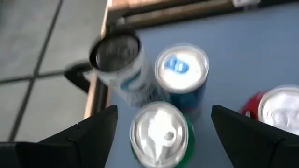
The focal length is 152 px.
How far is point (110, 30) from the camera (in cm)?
37.7
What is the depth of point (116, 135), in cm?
26.6
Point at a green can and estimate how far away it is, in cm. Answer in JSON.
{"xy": [160, 133], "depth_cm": 13.3}
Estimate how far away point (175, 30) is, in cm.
35.3
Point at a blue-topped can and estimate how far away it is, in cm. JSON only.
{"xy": [182, 70], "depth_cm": 14.3}
